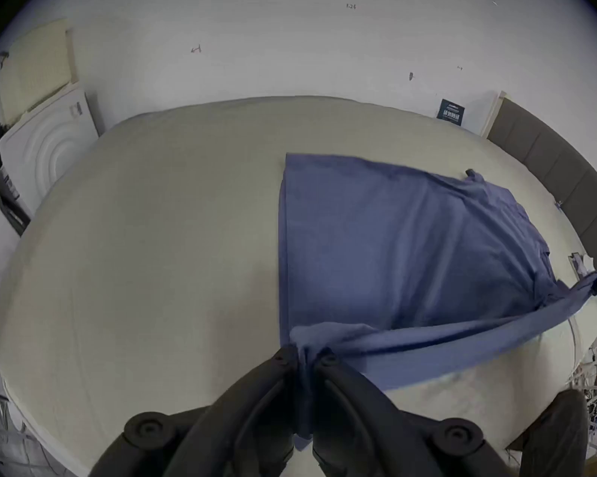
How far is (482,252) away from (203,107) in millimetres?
1018

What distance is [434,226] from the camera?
289mm

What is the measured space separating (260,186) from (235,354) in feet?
0.838

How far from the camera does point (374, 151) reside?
0.448 metres

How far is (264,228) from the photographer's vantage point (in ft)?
0.930

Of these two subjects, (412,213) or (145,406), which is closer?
(145,406)

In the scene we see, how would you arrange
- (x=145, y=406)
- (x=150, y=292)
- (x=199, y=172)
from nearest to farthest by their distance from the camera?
(x=145, y=406), (x=150, y=292), (x=199, y=172)

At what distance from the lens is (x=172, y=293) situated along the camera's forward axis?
0.724ft

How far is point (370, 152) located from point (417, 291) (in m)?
0.339

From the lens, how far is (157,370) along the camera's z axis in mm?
165

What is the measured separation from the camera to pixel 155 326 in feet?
0.639

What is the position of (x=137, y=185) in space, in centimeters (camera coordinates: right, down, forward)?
(-33.3, -11.8, 35.4)

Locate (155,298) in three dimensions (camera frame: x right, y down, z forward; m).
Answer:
(-0.176, 0.069, 0.216)

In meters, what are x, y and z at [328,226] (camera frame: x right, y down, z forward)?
(0.040, -0.016, 0.281)

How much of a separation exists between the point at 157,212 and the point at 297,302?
0.895 ft

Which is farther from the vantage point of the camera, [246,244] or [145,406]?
[246,244]

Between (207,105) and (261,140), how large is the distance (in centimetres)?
54.7

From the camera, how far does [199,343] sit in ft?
0.620

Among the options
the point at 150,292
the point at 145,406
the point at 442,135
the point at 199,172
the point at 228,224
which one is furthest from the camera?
the point at 442,135

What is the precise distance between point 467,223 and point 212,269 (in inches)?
16.10

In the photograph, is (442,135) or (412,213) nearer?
(412,213)

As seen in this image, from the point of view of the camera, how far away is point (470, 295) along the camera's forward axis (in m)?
0.207

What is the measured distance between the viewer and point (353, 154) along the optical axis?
0.431 m
